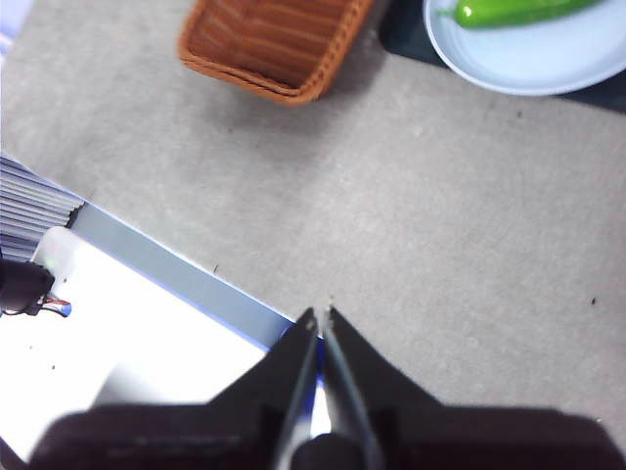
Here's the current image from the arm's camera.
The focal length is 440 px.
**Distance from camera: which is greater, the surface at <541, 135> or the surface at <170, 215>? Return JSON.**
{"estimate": "surface at <170, 215>"}

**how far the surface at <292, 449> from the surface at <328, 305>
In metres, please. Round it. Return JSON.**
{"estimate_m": 0.33}

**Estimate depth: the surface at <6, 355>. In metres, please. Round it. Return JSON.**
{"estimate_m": 0.57}

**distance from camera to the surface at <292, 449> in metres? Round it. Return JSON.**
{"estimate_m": 0.08}

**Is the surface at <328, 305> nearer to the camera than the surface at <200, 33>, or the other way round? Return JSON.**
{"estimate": "surface at <328, 305>"}

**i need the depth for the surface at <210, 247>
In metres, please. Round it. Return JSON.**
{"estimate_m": 0.48}

